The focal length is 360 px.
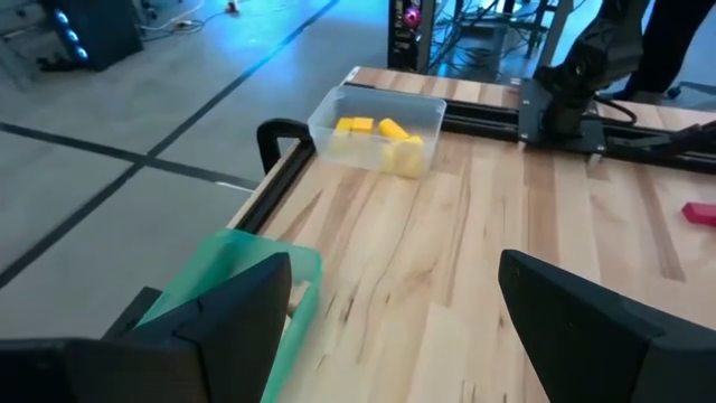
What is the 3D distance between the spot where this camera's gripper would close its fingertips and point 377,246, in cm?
33.2

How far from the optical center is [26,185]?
182.3 centimetres

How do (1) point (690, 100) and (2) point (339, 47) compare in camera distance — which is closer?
(1) point (690, 100)

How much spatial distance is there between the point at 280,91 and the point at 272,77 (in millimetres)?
227

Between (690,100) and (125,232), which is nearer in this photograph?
(125,232)

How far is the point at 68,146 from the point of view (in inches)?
81.26

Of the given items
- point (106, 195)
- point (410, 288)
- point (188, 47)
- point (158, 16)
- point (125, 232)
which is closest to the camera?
point (410, 288)

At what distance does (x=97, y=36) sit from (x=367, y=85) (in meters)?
2.996

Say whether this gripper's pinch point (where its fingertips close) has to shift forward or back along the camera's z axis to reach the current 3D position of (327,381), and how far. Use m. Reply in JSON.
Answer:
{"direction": "forward", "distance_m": 0.221}

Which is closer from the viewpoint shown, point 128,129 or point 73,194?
point 73,194

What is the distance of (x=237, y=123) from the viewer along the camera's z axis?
7.154ft

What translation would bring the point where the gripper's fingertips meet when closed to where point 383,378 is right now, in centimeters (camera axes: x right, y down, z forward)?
(1.0, 14.0, 22.2)

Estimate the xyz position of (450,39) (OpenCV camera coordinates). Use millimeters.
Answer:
(627, -1171, 2549)

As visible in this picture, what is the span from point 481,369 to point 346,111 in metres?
0.438

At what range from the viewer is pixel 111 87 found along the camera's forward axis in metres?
2.555

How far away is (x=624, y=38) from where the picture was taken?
1.453ft

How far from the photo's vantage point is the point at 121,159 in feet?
6.421

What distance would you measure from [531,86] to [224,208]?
1401 millimetres

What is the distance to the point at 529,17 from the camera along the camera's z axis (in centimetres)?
267.5

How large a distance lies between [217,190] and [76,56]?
2.033 meters

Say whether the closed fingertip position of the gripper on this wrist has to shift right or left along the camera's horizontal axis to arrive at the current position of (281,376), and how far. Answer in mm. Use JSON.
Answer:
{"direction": "left", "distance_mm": 80}

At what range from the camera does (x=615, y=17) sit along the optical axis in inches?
17.25

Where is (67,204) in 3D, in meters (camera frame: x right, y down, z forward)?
(-1.406, -0.006, 1.716)

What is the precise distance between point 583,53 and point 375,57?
251.3 centimetres

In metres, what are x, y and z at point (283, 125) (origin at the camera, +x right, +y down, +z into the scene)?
(-0.119, -0.122, 0.555)

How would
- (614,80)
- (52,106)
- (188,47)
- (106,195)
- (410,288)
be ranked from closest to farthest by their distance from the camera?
(410,288) < (614,80) < (106,195) < (52,106) < (188,47)

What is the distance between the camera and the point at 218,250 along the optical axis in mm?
376
